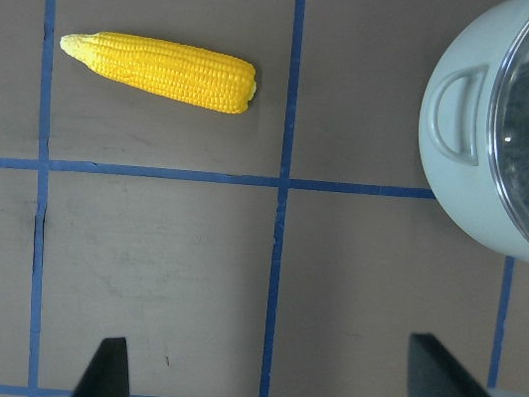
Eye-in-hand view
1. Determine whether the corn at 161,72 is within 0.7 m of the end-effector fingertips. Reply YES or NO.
YES
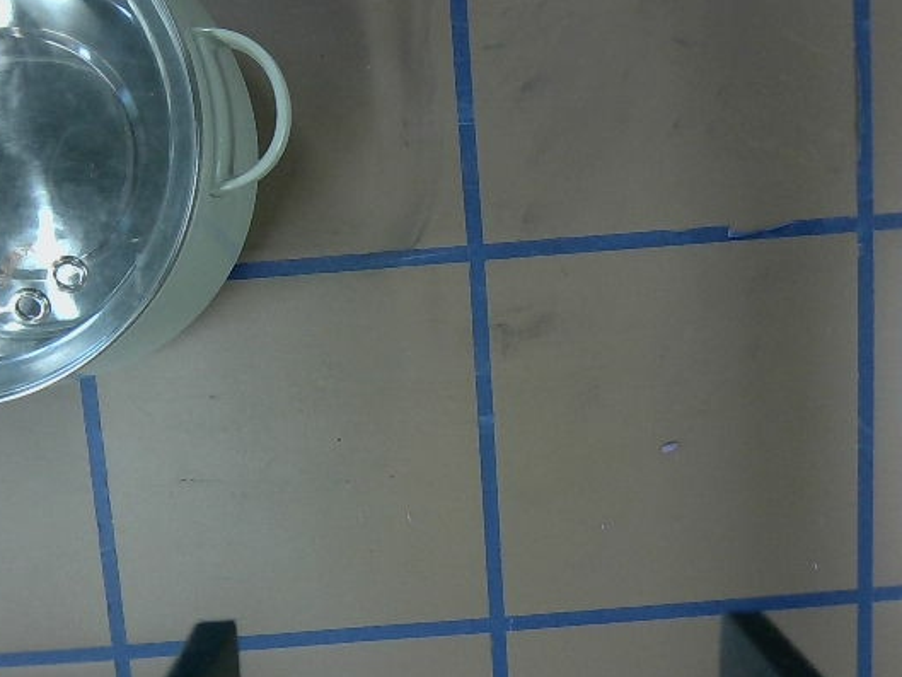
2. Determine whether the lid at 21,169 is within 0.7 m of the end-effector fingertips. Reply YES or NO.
YES
